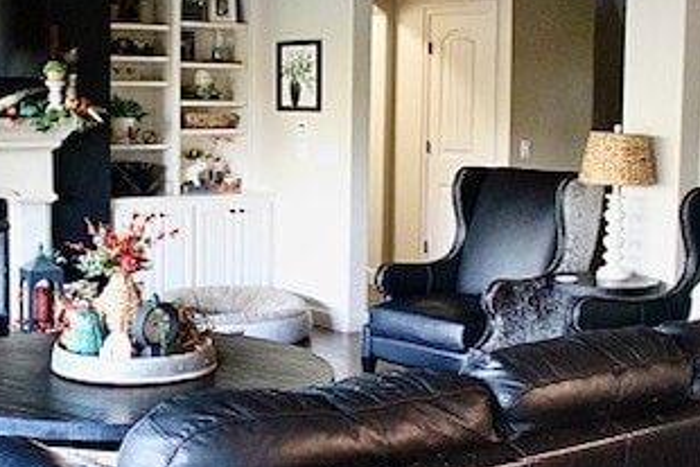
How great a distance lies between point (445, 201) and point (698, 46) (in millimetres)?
3355

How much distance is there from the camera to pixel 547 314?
5.63 m

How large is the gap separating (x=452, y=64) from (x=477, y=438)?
268 inches

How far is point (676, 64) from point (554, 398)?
377 centimetres

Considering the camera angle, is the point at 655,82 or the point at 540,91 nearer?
the point at 655,82

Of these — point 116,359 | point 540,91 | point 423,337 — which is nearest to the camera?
point 116,359

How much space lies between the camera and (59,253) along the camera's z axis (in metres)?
7.66

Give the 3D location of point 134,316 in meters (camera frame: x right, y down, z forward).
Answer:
(-0.74, 0.29, 4.28)

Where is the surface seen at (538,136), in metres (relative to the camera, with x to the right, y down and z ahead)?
(1.31, -0.68, 8.84)

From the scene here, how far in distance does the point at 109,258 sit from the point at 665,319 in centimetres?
247

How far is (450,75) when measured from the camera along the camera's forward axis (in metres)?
9.10

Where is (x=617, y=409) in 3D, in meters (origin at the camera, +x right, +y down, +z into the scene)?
(0.57, 0.38, 2.72)

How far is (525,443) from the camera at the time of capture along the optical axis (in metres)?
2.53

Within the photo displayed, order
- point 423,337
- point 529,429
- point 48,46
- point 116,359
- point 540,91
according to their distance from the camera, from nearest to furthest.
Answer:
point 529,429 → point 116,359 → point 423,337 → point 48,46 → point 540,91

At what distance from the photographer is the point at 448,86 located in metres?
9.13

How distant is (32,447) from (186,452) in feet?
2.14

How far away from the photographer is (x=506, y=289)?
5.59 meters

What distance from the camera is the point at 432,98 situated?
928 cm

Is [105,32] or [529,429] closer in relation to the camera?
[529,429]

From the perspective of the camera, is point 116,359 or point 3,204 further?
point 3,204

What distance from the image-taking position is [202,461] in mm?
2187

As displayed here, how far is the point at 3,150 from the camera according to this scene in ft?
23.9

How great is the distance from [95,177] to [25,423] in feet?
13.7
